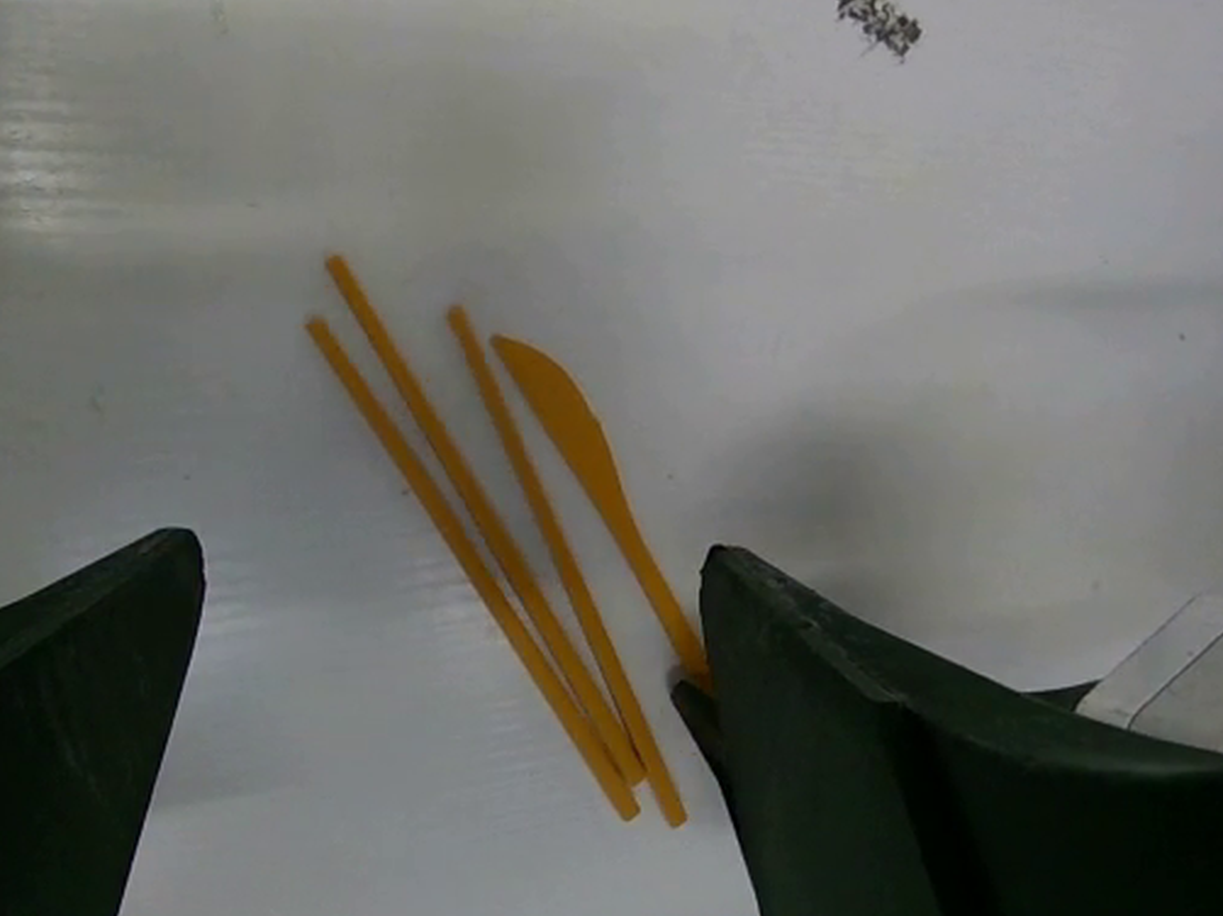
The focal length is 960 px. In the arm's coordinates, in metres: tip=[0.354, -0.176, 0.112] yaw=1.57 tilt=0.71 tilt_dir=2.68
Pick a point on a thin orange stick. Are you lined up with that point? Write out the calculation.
Thin orange stick: at (405, 459)
Where the gripper would land if it went straight down: (322, 420)
Offset right in the image ~ 0.020 m
Offset up in the image ~ -0.012 m
Image right, in the arm's axes = (cos(yaw), sin(yaw)) = (cos(1.57), sin(1.57)) = (0.001, 1.000)
Image up, in the arm's axes = (-sin(yaw), cos(yaw)) = (-1.000, 0.001)
Move = offset right * image right + offset up * image up = 0.020 * (0.001, 1.000) + (-0.012) * (-1.000, 0.001) = (0.012, 0.020) m
Target = tip + move = (0.354, -0.176) + (0.012, 0.020) = (0.366, -0.156) m
Distance to move = sqrt(0.012**2 + 0.020**2) = 0.023 m
Lined up (within 0.02 m)? 0.023 >= 0.02, so no
